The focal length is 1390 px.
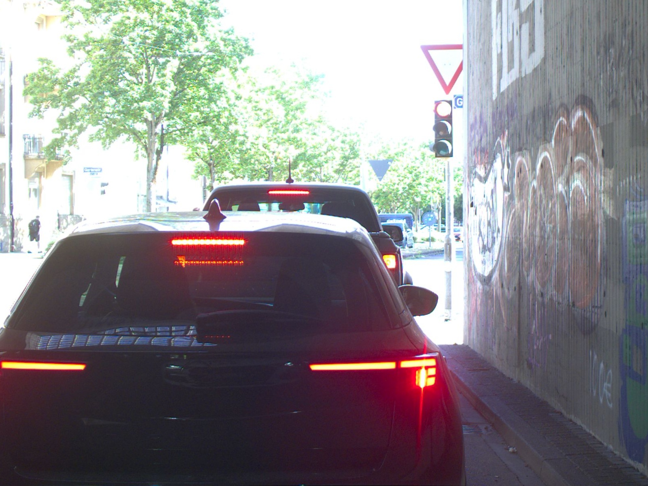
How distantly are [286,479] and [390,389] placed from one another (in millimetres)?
433

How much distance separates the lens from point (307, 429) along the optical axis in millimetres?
4431

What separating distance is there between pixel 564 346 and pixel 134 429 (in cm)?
652

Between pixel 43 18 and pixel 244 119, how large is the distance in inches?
403

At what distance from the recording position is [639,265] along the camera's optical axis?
26.0ft

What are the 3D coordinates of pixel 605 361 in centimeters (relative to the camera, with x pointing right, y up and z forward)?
(180, -75, 888)

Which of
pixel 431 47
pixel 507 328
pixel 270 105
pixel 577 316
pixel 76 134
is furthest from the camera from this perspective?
pixel 270 105

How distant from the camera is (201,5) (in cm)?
5453

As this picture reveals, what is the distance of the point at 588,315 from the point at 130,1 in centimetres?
4653

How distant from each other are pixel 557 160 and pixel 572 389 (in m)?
1.77

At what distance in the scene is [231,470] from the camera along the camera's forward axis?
4.31 m

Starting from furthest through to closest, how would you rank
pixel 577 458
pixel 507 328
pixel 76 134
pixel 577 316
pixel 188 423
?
pixel 76 134 > pixel 507 328 > pixel 577 316 > pixel 577 458 > pixel 188 423

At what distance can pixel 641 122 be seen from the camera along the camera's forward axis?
7924 mm

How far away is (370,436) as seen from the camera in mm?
4323

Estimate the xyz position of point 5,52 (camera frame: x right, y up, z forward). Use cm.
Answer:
(-1348, 802, 5897)

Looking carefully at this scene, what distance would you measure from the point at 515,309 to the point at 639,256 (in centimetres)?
480

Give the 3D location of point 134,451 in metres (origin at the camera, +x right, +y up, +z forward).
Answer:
(-0.59, -0.64, 4.30)

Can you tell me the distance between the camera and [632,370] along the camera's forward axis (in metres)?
8.12

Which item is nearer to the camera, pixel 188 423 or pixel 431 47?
pixel 188 423

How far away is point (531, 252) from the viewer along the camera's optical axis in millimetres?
11813

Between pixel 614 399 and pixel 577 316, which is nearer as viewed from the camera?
pixel 614 399

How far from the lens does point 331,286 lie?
15.6ft

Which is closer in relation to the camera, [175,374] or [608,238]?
[175,374]
